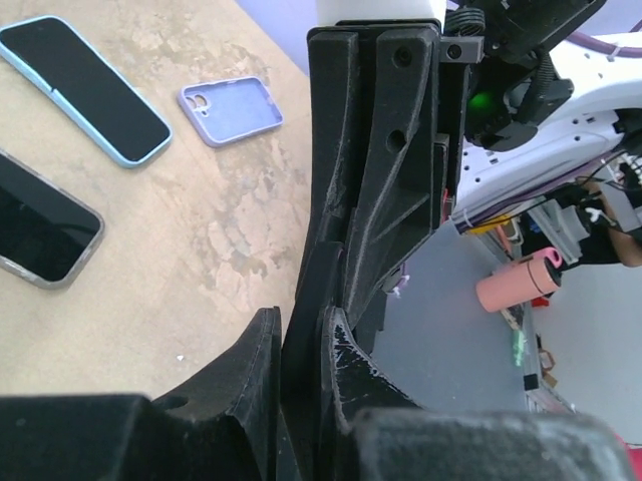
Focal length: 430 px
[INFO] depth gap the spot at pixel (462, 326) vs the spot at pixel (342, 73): 0.542 m
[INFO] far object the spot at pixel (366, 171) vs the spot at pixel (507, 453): The spot at pixel (366, 171)
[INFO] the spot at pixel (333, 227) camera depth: 0.186 m
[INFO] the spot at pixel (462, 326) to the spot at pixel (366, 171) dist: 0.611 m
